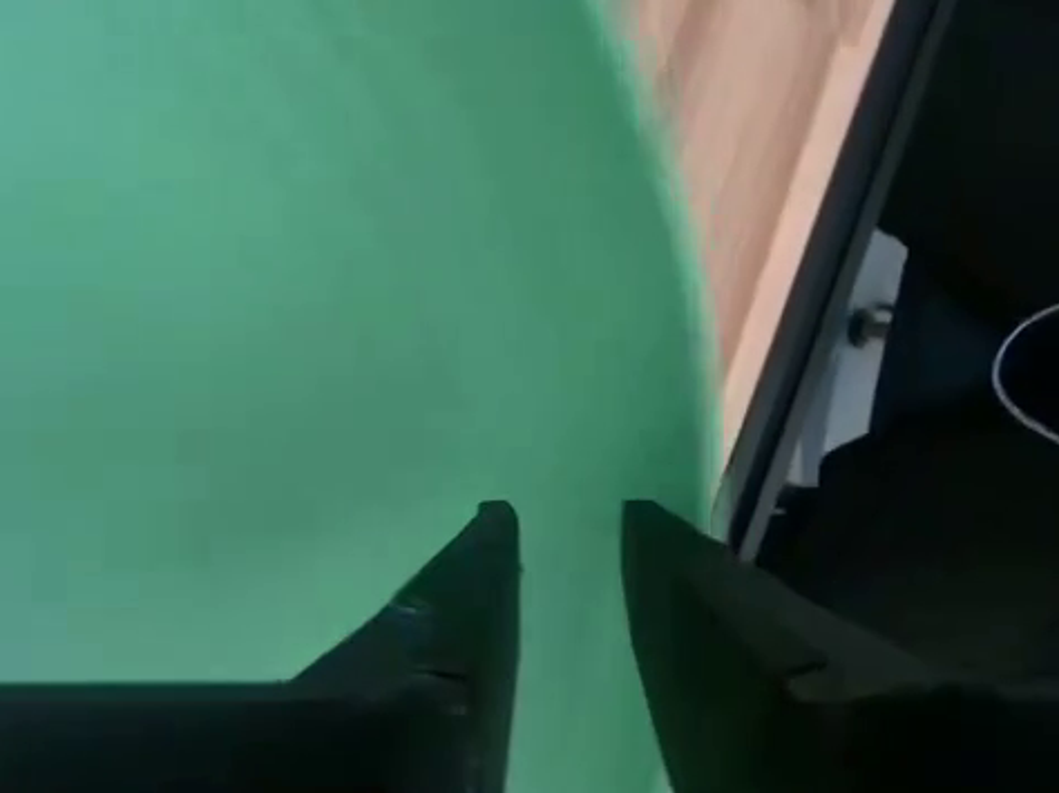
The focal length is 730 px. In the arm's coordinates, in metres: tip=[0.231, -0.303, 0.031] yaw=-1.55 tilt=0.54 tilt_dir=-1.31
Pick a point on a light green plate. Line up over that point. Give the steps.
Light green plate: at (240, 275)
Going straight down, the gripper lands at: (480, 484)
Gap right in the picture ≈ -0.037 m
Gap up in the picture ≈ 0.039 m
Picture right, in the arm's axes = (cos(yaw), sin(yaw)) = (cos(-1.55), sin(-1.55)) = (0.021, -1.000)
Picture up, in the arm's axes = (-sin(yaw), cos(yaw)) = (1.000, 0.021)
Move = gap right × picture right + gap up × picture up = -0.037 × (0.021, -1.000) + 0.039 × (1.000, 0.021) = (0.038, 0.038) m
Target = tip + move = (0.231, -0.303) + (0.038, 0.038) = (0.269, -0.265) m
Length of the move = √(0.038² + 0.038²) = 0.054 m
Lined up already (within 0.02 m)? 0.054 ≥ 0.02, so no
